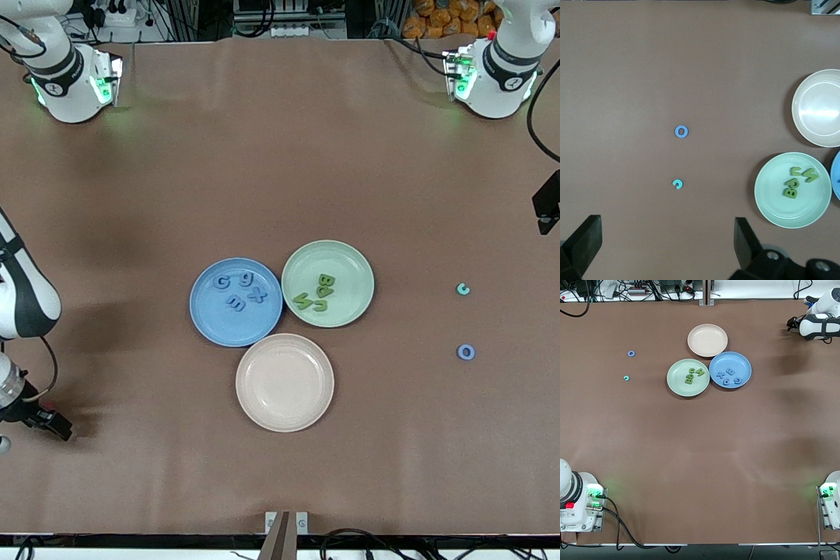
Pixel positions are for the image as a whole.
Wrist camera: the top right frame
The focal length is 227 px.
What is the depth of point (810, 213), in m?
0.59
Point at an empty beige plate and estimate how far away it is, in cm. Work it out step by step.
Position in the image: (830, 134)
Opposite edges: (829, 68), (829, 147)
Span in pixels = 147 - 68 = 79 px
Real span ≈ 20.0 cm
Depth = focal length × real span / span in pixels = 227 × 20.0 / 79 = 57.5 cm
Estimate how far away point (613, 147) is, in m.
0.60
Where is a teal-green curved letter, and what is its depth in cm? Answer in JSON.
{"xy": [678, 184], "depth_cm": 59.8}
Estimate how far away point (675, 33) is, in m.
0.59
